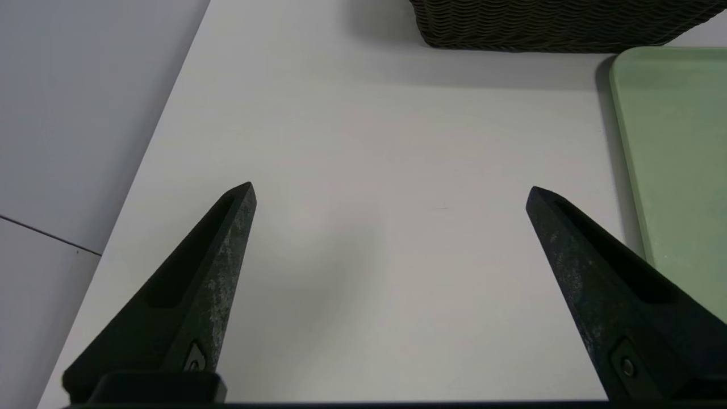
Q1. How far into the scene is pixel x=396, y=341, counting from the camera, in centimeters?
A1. approx. 25.8 cm

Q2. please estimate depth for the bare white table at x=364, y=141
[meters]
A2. approx. 0.331 m

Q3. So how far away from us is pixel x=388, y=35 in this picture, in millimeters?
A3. approx. 387 mm

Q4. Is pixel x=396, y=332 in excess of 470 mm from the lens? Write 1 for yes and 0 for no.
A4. 0

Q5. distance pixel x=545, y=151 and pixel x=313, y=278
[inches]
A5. approx. 8.7 in

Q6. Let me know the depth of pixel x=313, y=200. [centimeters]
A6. approx. 31.1 cm

